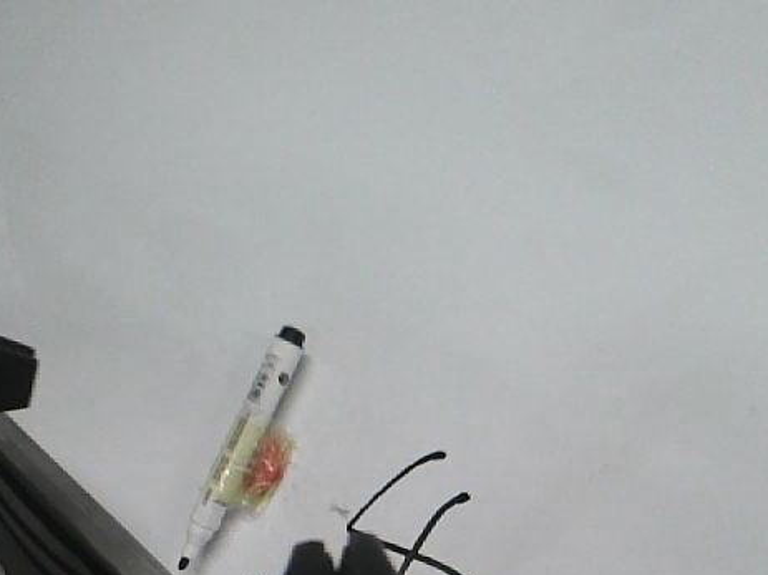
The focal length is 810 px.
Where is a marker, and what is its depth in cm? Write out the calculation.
Pixel: (224, 489)
Edges: (196, 554), (295, 328)
Span in pixels = sqrt((295 - 196)**2 + (554 - 328)**2) = 247 px
Real span ~ 12.3 cm
Depth = focal length * real span / span in pixels = 810 * 12.3 / 247 = 40.3 cm
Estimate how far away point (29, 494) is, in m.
0.515
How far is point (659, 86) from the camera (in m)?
0.352
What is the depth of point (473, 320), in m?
0.370
